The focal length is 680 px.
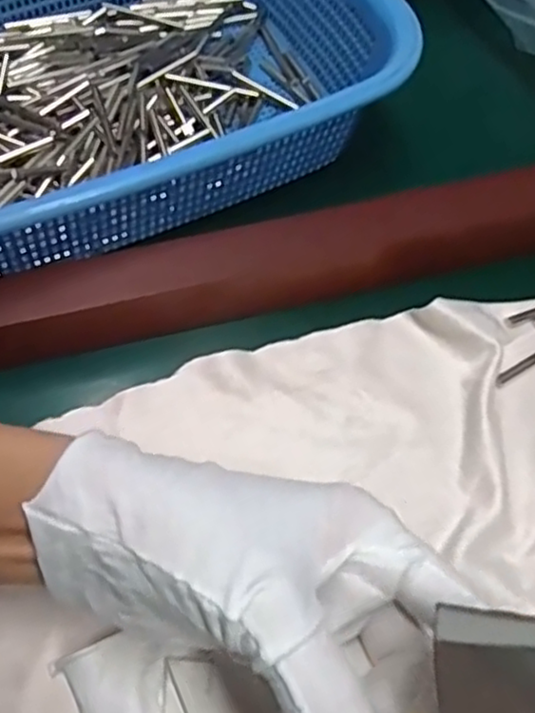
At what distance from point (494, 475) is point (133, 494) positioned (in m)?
0.160

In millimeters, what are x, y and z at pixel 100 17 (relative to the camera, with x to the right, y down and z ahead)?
(-101, -203, 382)

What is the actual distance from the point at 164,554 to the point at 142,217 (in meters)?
0.170

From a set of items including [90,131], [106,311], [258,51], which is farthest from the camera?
[258,51]

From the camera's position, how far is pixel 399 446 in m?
0.305

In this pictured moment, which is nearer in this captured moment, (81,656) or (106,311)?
(81,656)

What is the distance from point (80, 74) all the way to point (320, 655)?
31.9 centimetres

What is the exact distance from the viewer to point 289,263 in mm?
312

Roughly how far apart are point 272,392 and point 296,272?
5.6cm

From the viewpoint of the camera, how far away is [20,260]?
0.288m

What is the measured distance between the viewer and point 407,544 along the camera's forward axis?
21.3 cm

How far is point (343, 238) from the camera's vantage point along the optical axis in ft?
1.029

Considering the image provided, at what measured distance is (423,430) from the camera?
308 mm

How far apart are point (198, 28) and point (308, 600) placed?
34.7 cm

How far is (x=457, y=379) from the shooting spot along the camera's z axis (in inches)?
12.54

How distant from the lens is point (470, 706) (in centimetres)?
17.2

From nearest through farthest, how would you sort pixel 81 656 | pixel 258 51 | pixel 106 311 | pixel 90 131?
pixel 81 656 → pixel 106 311 → pixel 90 131 → pixel 258 51

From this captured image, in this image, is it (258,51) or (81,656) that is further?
(258,51)

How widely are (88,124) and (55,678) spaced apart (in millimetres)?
255

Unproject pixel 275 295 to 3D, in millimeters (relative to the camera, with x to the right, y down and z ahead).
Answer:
(1, -30, 320)

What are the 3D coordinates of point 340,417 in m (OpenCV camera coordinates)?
(0.029, 0.026, 0.307)

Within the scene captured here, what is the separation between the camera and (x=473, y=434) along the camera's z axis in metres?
0.304

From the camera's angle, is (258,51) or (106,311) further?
(258,51)
